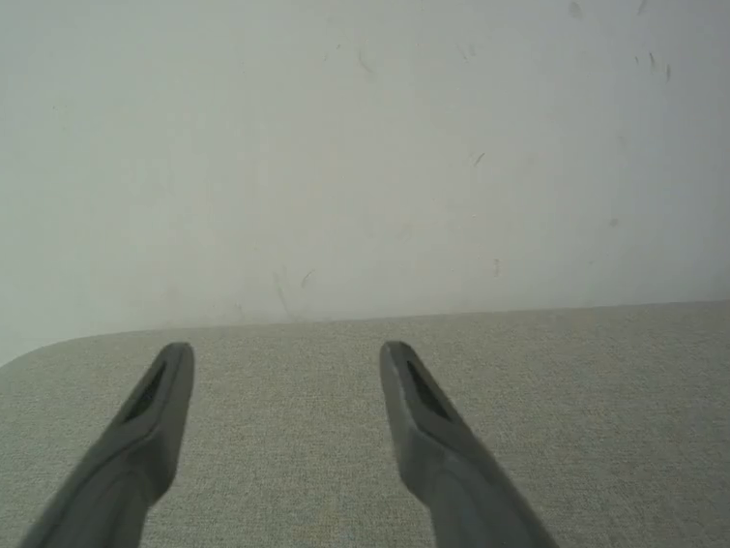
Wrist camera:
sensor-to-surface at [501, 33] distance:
0.474 meters
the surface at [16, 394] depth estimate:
0.378 meters
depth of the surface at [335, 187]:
0.543 meters
